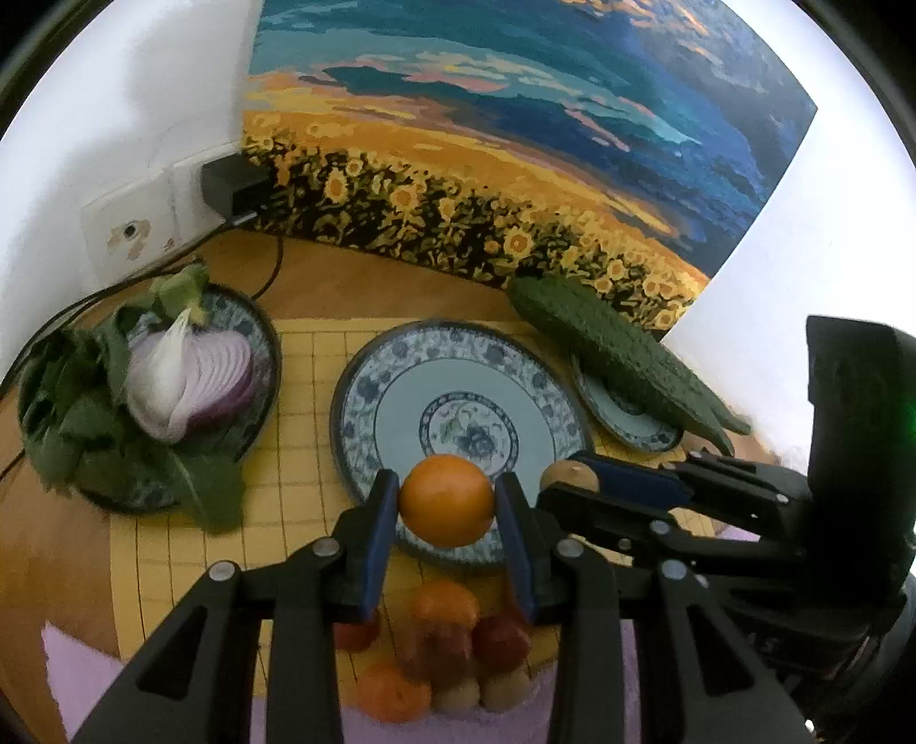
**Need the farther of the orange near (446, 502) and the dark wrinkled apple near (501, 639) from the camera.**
dark wrinkled apple

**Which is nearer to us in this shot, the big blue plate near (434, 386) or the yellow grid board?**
yellow grid board

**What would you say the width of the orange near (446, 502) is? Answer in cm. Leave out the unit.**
3.3

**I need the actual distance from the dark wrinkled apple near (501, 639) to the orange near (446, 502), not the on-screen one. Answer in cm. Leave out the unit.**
9.2

